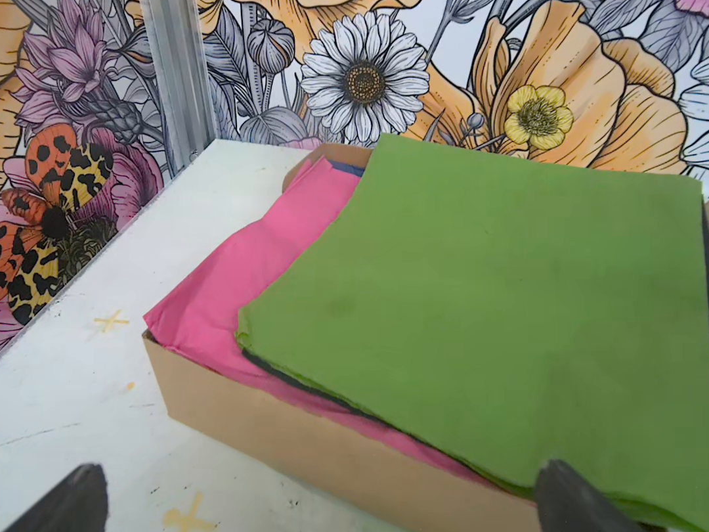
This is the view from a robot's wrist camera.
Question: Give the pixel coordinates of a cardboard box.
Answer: <322, 452>

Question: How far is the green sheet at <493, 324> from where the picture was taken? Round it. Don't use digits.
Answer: eight inches

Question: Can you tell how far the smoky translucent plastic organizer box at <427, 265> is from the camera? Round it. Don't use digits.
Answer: not in this picture

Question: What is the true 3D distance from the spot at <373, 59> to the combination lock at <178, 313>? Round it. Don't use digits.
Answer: not in this picture

